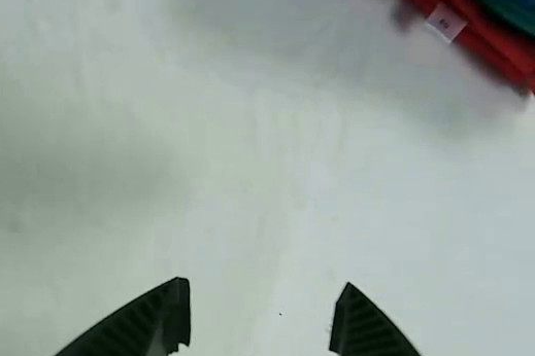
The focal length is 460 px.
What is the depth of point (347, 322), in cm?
11.1
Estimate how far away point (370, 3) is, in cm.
20.6
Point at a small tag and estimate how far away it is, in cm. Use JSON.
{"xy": [444, 24], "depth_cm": 19.4}
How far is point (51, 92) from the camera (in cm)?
17.5
